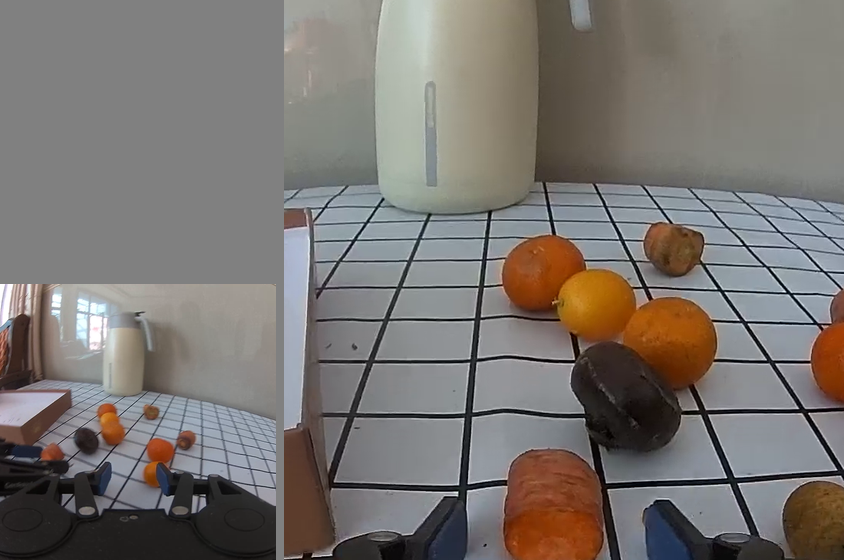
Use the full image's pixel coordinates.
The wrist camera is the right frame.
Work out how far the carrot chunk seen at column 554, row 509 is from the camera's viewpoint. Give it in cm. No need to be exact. It's 14 centimetres away.
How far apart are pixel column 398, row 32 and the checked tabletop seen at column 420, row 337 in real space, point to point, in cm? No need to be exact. My estimate is 26 centimetres.
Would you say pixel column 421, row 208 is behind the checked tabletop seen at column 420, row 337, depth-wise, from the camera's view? yes
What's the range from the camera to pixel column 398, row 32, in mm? About 393 millimetres from the camera.
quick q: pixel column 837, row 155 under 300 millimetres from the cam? no
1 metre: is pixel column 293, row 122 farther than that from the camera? no
